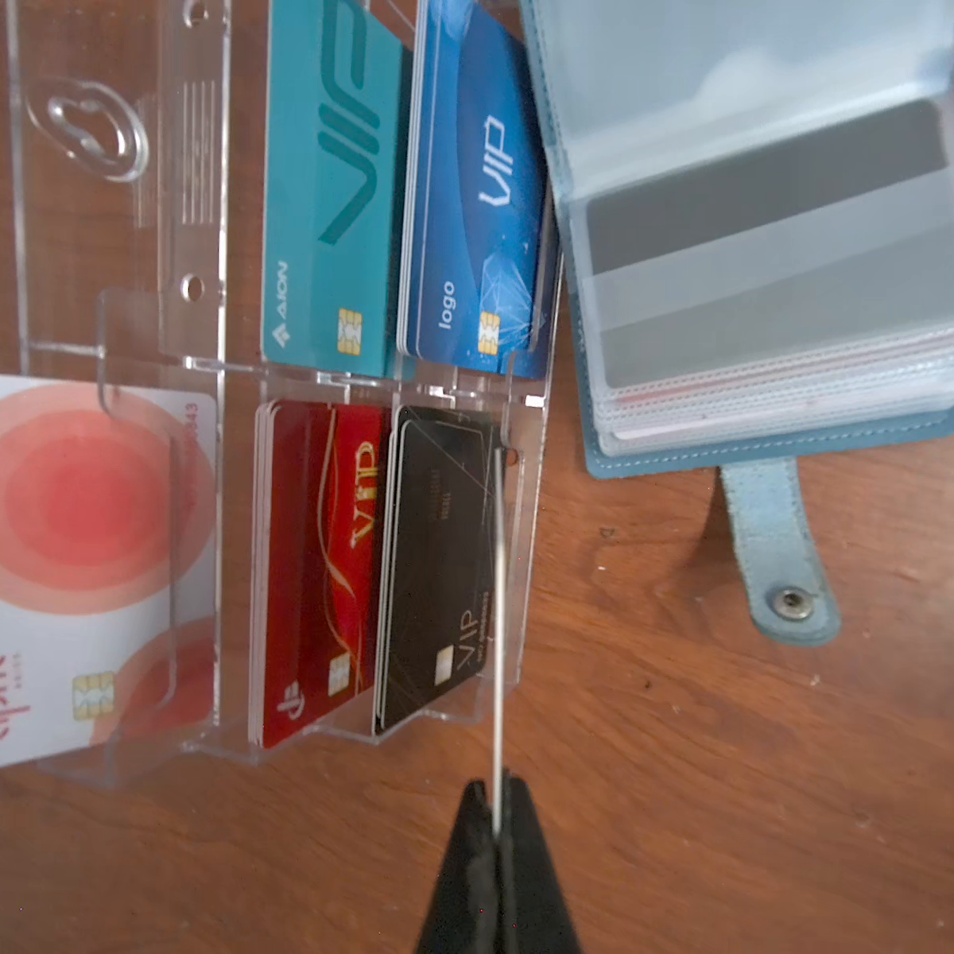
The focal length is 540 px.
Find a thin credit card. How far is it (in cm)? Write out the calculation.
Location: (435, 624)
Opposite edges: (431, 702), (449, 411)
Span in pixels = √((449 − 431)² + (702 − 411)²) = 292 px
Actual span ≈ 8.9 cm
Distance from the camera = focal length × actual span / span in pixels = 540 × 8.9 / 292 = 16.5 cm
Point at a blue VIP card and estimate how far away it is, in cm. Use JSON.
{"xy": [477, 210], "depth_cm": 15.3}
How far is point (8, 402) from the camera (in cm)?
12.1
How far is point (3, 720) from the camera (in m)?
0.131
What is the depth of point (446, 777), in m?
0.220
